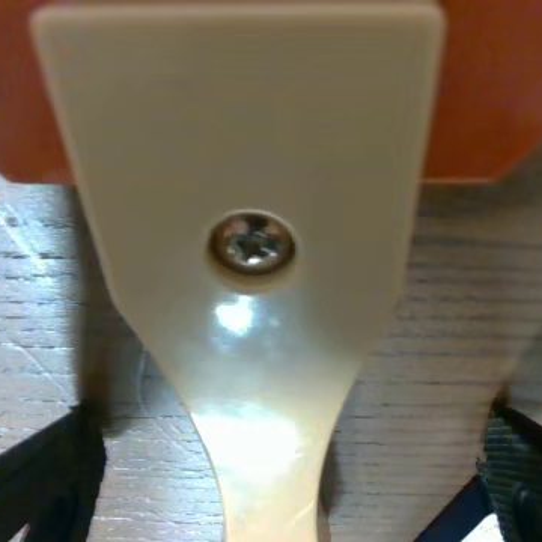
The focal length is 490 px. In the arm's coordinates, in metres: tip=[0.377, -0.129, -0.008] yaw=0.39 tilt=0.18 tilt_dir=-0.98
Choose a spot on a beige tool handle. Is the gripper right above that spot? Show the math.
Beige tool handle: at (240, 106)
Spot straight below the gripper: (289, 448)
Gap right in the picture ≈ -0.005 m
Gap up in the picture ≈ 0.070 m
Picture right, in the arm's axes = (cos(yaw), sin(yaw)) = (cos(0.39), sin(0.39)) = (0.925, 0.380)
Picture up, in the arm's axes = (-sin(yaw), cos(yaw)) = (-0.380, 0.925)
Move = gap right × picture right + gap up × picture up = -0.005 × (0.925, 0.380) + 0.070 × (-0.380, 0.925) = (-0.031, 0.063) m
New position = tip + move = (0.377, -0.129) + (-0.031, 0.063) = (0.346, -0.066) m
Length of the move = √((-0.031)² + 0.063²) = 0.070 m
Lined up (within 0.02 m)? 0.070 ≥ 0.02, so no
